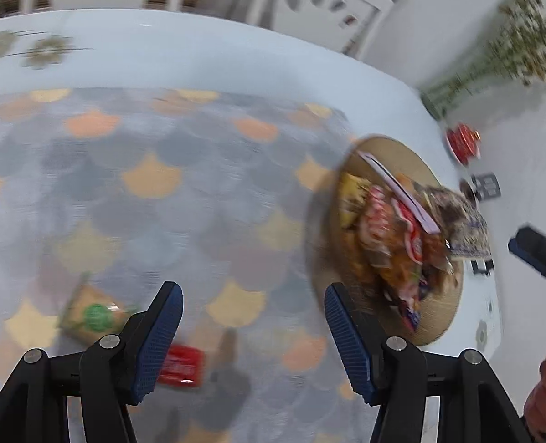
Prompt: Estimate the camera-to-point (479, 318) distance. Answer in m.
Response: ~0.510 m.

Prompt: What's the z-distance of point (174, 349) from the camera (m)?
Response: ~0.209 m.

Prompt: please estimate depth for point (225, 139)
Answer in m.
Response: ~0.306 m.

